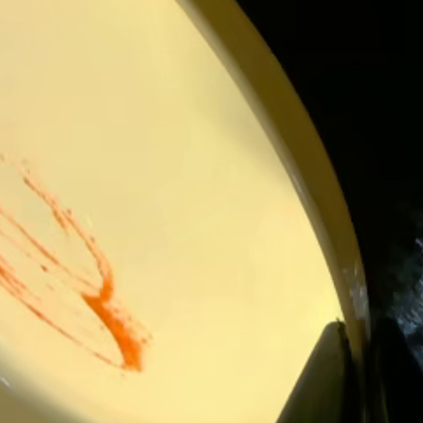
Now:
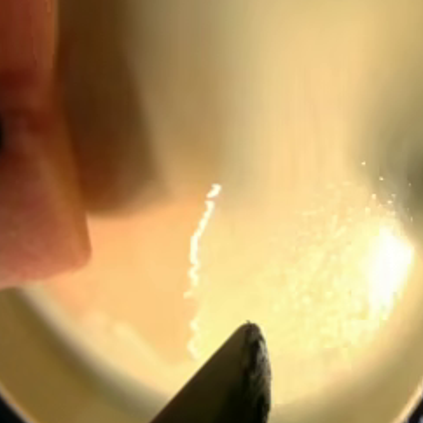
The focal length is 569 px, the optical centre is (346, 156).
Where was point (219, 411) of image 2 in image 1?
on the gripper
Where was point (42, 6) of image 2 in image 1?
out of view
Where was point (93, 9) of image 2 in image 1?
out of view
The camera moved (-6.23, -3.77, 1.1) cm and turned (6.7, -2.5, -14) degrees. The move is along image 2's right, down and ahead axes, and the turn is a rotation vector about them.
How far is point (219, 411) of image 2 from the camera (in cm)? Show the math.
Match in image 1: it moves with the camera, so can't triangulate
Depth by eye ≈ 6.6 cm
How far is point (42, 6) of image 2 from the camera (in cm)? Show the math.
Match in image 1: out of view, so can't triangulate
Depth by eye ≈ 12.8 cm
